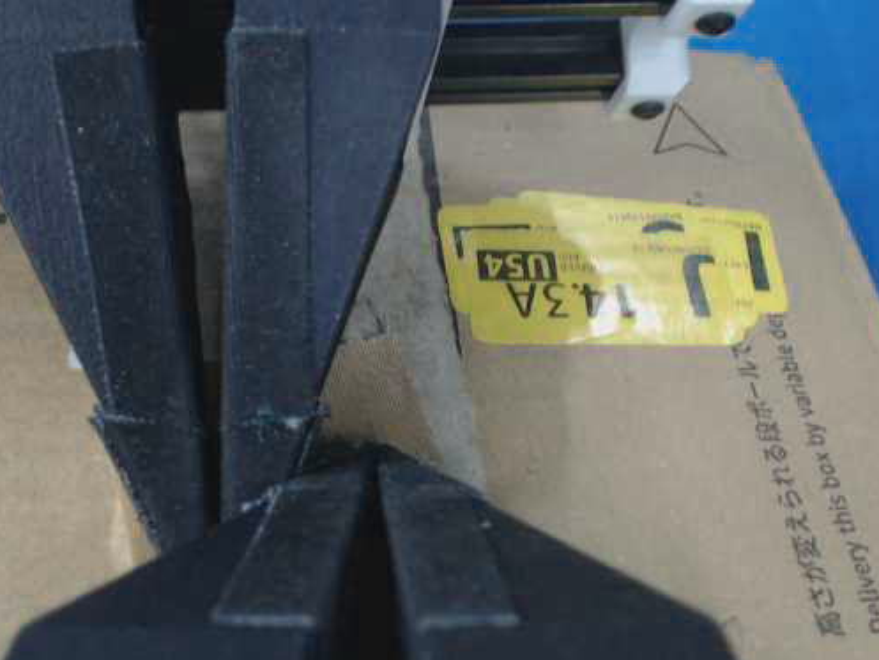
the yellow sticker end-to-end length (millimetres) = 61
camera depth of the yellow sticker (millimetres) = 198
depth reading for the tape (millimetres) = 177
